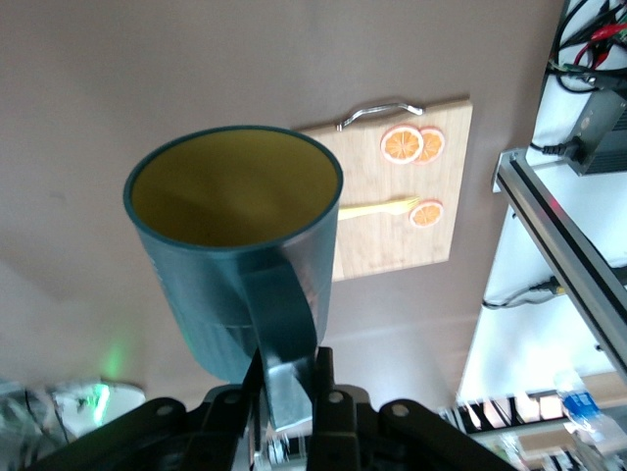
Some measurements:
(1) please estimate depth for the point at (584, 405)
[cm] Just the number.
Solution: 130.4
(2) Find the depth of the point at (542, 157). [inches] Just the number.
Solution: 23.0
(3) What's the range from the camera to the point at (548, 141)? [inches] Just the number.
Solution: 22.3
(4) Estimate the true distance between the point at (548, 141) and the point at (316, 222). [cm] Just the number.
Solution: 57.5
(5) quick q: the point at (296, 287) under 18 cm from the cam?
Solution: yes
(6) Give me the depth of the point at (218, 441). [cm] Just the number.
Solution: 9.0
